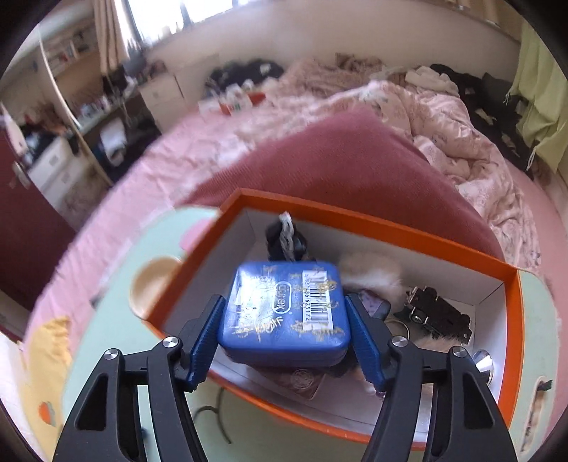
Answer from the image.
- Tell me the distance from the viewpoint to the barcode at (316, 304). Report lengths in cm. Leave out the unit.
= 10.1
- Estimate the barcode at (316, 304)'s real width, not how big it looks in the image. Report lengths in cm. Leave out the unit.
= 1.3
